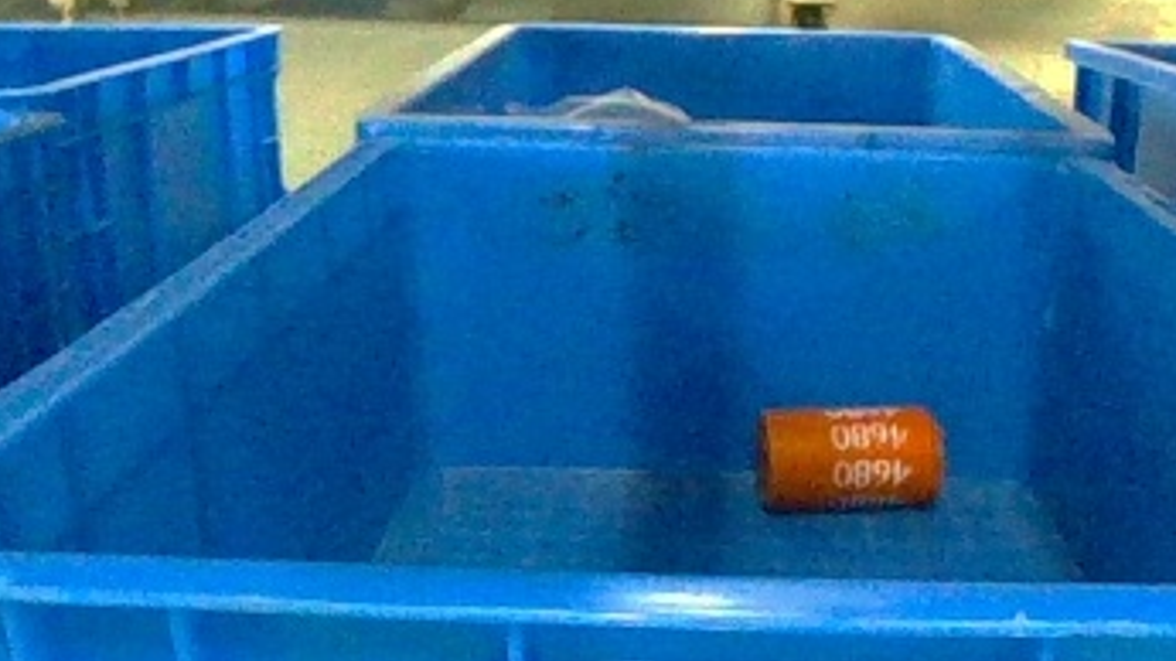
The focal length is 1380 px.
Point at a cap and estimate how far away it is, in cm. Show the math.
Position in the image: (850, 451)
Opposite edges: (760, 463), (944, 454)
Span in the image = √((944 - 760)² + (463 - 454)²) = 184 px
Physical span ≈ 8.2 cm
Depth = focal length × physical span / span in the image = 1380 × 8.2 / 184 = 61.5 cm
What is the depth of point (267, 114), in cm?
100.8
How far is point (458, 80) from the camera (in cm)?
80.0
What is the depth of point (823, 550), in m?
0.585
